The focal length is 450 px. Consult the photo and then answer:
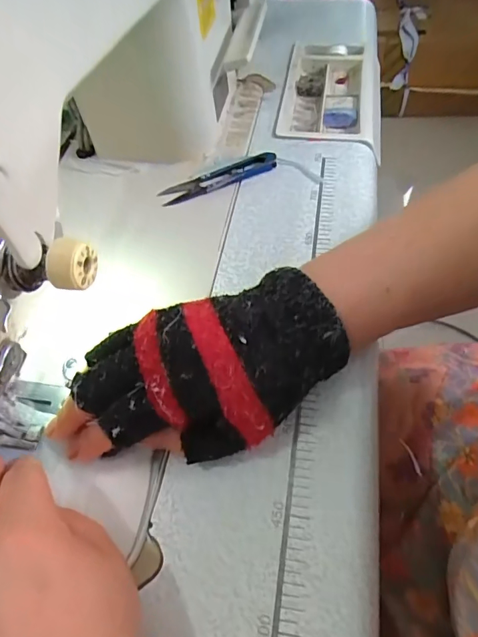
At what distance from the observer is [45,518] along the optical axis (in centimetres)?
19.2

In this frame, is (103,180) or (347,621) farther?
(103,180)

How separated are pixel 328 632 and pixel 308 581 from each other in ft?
0.07

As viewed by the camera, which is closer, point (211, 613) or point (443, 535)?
point (211, 613)

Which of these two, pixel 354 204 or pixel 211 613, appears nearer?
pixel 211 613

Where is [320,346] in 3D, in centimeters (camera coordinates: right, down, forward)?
(4.3, 1.5, 23.5)

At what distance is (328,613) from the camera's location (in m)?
0.20

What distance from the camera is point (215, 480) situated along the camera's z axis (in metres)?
0.24

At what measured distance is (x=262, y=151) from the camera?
0.40 metres

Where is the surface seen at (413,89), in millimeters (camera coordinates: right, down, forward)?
(597, -784, 1523)

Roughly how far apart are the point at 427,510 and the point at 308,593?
9.46 inches

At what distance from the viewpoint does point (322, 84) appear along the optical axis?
46.5 cm

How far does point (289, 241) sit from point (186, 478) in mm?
190

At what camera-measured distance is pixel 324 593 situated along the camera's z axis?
210 mm

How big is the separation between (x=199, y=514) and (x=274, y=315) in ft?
0.37

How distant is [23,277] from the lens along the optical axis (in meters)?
0.17

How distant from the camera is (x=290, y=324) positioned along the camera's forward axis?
0.773ft

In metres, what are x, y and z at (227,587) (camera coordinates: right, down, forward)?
(-0.005, 0.129, 0.213)

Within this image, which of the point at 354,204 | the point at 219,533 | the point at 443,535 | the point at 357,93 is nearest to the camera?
the point at 219,533

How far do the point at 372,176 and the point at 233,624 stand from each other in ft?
1.14

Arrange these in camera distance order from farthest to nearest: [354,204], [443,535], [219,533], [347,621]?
[443,535]
[354,204]
[219,533]
[347,621]

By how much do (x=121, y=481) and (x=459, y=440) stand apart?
0.30 metres

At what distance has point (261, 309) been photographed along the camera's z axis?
243 mm
